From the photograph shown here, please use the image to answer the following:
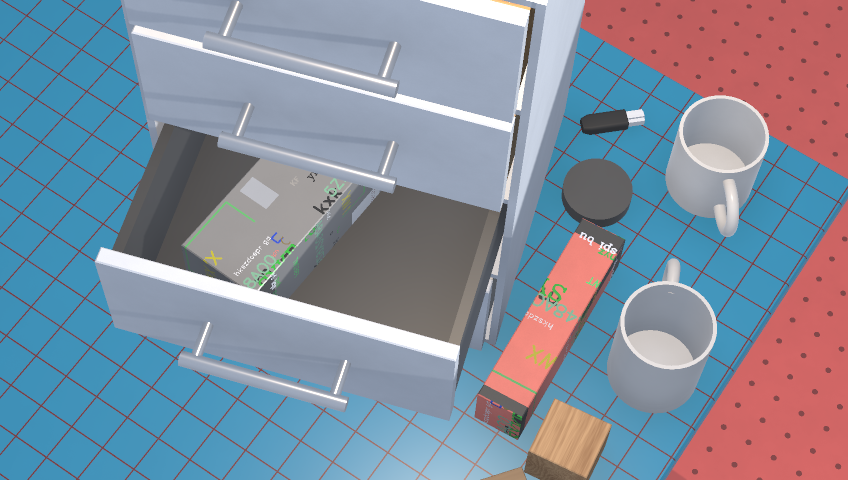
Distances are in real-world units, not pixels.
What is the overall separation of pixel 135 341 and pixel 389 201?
249 millimetres

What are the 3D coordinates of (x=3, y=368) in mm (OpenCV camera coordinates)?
(-337, 103, 1439)

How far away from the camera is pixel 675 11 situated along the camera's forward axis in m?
2.658

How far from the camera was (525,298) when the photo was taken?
147.9 centimetres

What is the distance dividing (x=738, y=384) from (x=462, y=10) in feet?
4.738

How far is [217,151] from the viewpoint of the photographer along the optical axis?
1.388 meters

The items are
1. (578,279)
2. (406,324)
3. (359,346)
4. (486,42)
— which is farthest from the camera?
(578,279)

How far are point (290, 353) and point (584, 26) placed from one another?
1.469 metres

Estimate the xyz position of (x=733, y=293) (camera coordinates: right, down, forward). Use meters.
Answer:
(0.256, 0.044, 1.486)

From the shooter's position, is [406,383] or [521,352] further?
[521,352]

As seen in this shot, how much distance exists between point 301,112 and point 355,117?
4.0 centimetres

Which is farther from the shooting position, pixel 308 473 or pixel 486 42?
pixel 308 473

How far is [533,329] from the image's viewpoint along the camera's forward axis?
1413 mm

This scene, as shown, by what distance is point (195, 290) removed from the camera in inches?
47.87

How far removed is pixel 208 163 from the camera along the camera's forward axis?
1.383 meters

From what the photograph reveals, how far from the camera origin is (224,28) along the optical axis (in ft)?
3.565

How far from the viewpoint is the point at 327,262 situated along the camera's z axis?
1346mm
